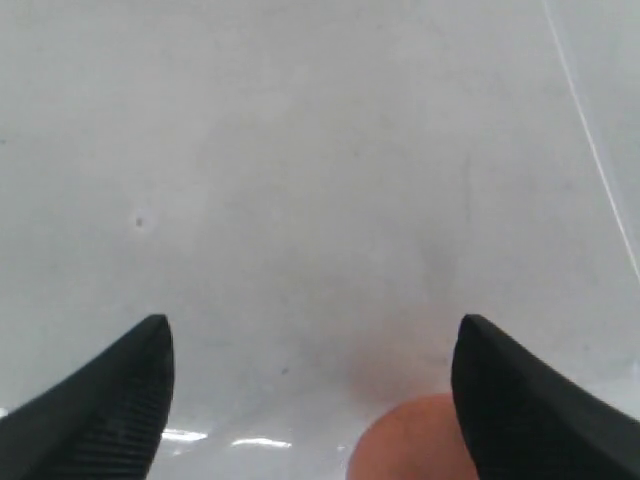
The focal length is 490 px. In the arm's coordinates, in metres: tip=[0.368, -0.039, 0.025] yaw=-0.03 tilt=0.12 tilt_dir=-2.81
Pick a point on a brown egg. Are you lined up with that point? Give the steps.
Brown egg: at (414, 444)
Where the gripper would land: (327, 280)
Gap right in the picture ≈ 0.026 m
Gap up in the picture ≈ -0.024 m
Picture right, in the arm's axes = (cos(yaw), sin(yaw)) = (cos(-0.03), sin(-0.03)) = (1.000, -0.030)
Picture up, in the arm's axes = (-sin(yaw), cos(yaw)) = (0.030, 1.000)
Move = gap right × picture right + gap up × picture up = 0.026 × (1.000, -0.030) + (-0.024) × (0.030, 1.000) = (0.025, -0.025) m
Target = tip + move = (0.368, -0.039) + (0.025, -0.025) = (0.393, -0.064) m
Distance to move = √(0.025² + (-0.025)²) = 0.035 m
Lined up (within 0.02 m)? 0.035 ≥ 0.02, so no
